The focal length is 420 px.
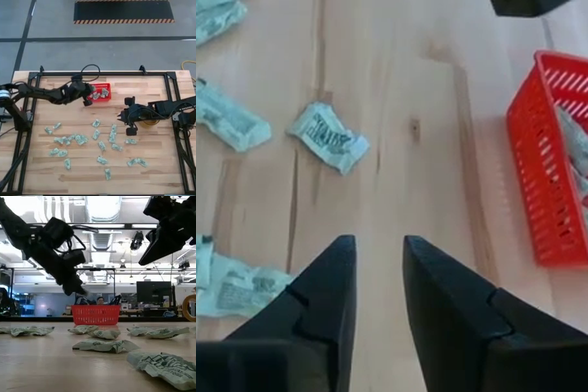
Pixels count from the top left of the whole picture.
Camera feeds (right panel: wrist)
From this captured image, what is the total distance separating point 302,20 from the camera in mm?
308

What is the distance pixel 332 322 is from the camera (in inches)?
2.49

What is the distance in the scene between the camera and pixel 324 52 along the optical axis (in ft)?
1.00

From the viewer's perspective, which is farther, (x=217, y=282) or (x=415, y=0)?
(x=415, y=0)

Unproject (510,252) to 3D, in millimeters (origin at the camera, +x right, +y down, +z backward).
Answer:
(79, 38, -292)

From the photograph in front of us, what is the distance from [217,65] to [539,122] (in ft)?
0.72

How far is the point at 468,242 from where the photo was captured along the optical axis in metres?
0.28

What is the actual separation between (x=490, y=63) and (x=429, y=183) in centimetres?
13.4

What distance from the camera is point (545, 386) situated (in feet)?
0.16

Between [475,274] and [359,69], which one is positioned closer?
[475,274]

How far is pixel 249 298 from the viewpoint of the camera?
219 mm

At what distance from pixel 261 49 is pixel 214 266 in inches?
6.14

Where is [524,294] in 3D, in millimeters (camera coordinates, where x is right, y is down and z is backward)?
(84, 63, -283)

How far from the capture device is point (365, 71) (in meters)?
0.31

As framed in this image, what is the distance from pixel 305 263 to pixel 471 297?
17.9 cm

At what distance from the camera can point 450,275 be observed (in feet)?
0.27

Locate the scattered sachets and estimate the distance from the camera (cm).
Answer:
[330, 137], 27.4 cm

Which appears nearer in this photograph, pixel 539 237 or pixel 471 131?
pixel 539 237
